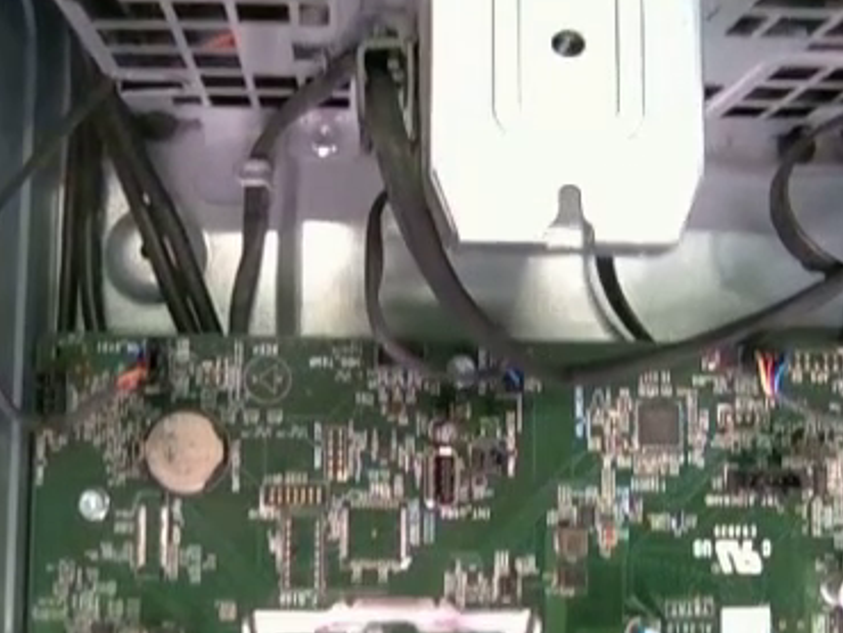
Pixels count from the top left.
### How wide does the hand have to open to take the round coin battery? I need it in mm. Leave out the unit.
20

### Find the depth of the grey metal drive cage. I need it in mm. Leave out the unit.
158

